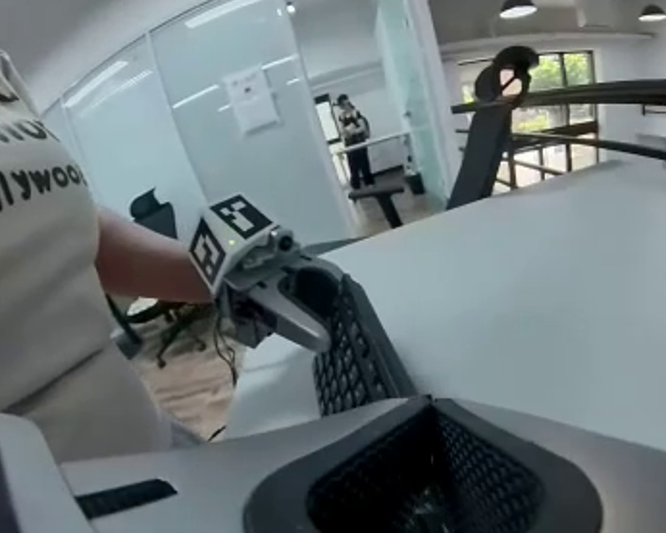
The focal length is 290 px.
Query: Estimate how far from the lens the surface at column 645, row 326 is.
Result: Looks like 18.3 cm.
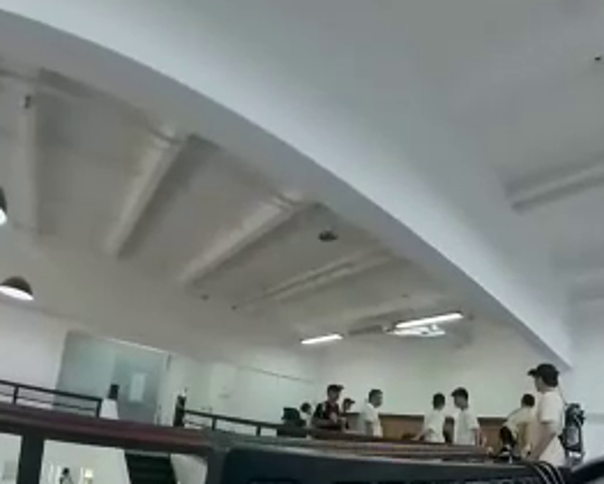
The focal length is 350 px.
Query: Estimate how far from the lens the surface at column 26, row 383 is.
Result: Looks like 438.3 cm.
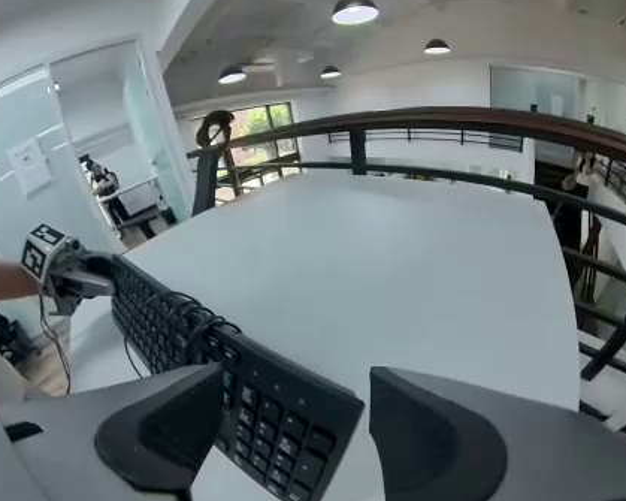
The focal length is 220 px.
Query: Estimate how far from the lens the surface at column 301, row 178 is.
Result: Looks like 96.0 cm.
